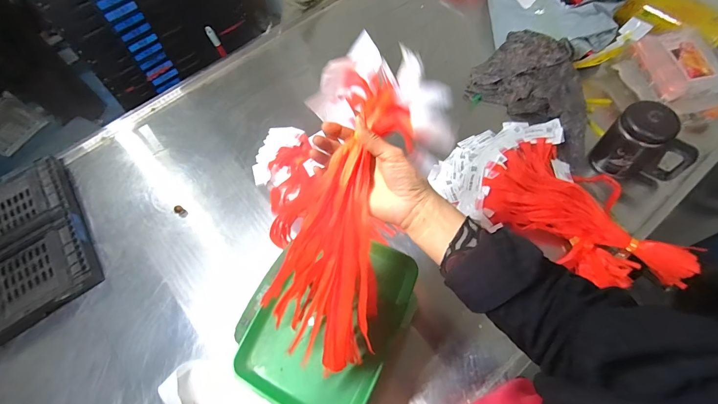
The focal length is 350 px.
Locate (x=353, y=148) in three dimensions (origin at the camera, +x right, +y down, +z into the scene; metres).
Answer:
(-0.007, -0.064, 0.419)

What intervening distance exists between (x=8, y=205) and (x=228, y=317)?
2.061 ft

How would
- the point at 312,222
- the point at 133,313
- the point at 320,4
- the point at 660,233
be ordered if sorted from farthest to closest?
the point at 660,233
the point at 320,4
the point at 133,313
the point at 312,222

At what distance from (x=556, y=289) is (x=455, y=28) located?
3.727 feet

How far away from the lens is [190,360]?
2.210 ft

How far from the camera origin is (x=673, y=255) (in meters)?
0.617

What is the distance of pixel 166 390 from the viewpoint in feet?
2.036

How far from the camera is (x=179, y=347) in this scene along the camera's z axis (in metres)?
0.689

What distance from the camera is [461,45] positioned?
124.7 cm

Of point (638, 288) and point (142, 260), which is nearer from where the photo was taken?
point (142, 260)

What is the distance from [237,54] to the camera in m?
1.088

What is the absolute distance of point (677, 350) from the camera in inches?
9.06

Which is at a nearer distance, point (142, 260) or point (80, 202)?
point (142, 260)

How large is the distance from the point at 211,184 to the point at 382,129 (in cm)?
60.2

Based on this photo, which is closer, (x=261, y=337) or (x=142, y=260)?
(x=261, y=337)

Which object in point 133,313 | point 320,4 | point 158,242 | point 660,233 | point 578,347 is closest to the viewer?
point 578,347

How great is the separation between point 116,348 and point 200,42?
1103mm

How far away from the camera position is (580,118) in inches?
31.09

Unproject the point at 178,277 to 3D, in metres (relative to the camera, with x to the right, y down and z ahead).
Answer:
(-0.395, 0.166, 0.764)

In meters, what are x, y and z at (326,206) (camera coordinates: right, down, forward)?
(-0.040, 0.005, 0.434)

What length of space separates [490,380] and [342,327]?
0.314 meters

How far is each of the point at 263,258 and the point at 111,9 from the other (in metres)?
0.974

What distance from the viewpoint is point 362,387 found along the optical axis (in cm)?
53.2
